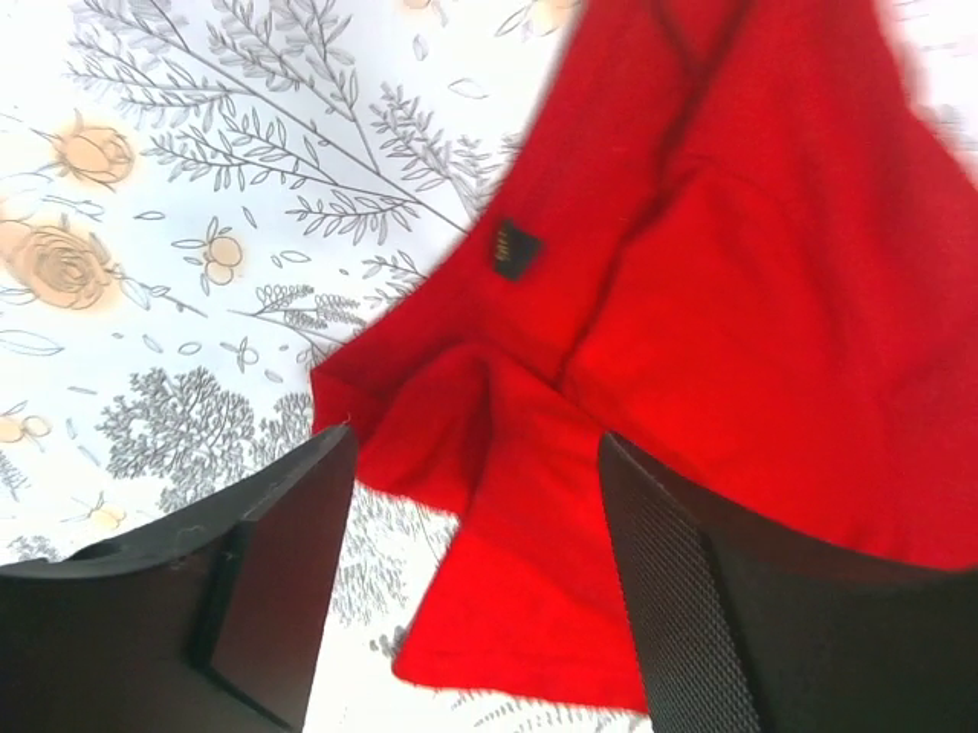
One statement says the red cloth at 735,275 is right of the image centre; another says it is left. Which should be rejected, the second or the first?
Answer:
The second.
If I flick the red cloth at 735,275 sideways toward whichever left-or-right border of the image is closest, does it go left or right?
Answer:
Right.
